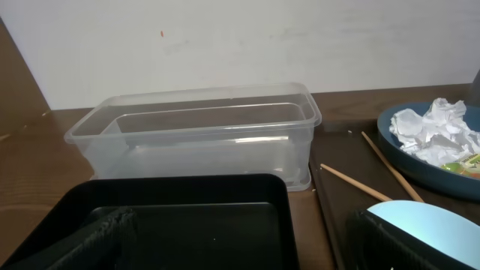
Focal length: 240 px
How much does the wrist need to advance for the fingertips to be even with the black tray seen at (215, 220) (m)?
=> 0.149 m.
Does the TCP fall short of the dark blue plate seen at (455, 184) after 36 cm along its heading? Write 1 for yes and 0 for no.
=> 0
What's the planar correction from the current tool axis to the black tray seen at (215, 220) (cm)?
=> Left: 3.1 cm, down: 15.0 cm.
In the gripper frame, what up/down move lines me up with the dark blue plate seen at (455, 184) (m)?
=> Down: 0.100 m.
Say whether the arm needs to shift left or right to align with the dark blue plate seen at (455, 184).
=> Right.
